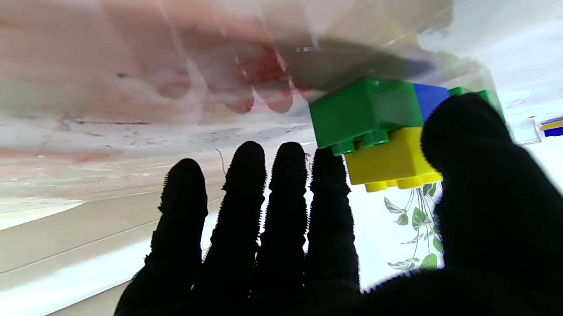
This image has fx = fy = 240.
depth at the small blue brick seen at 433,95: 0.098 m
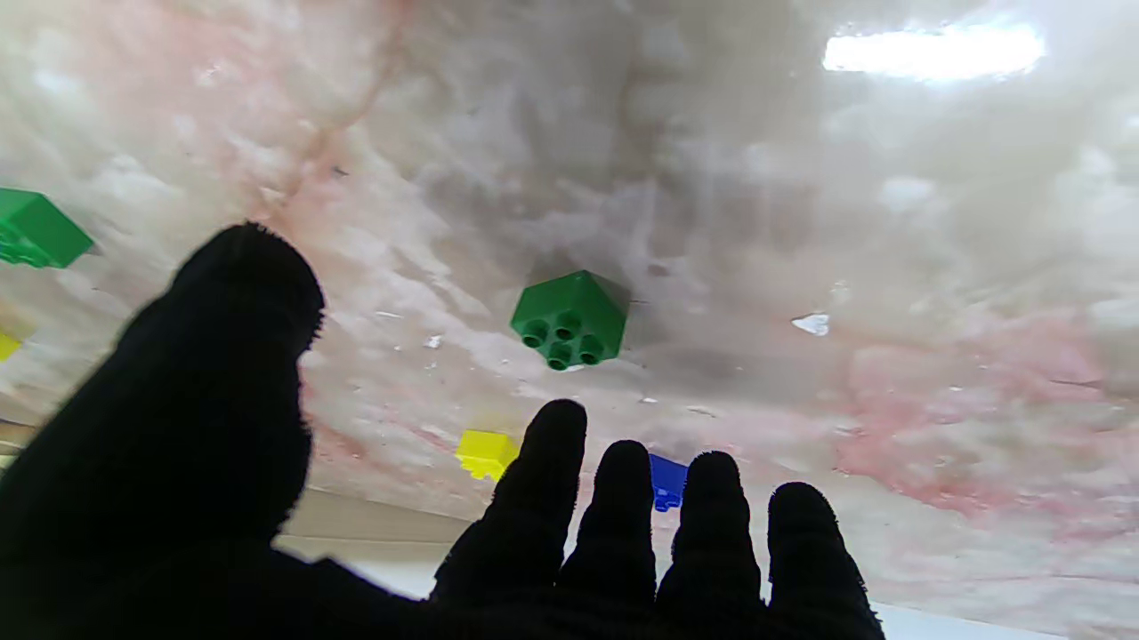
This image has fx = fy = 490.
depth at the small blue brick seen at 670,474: 0.300 m
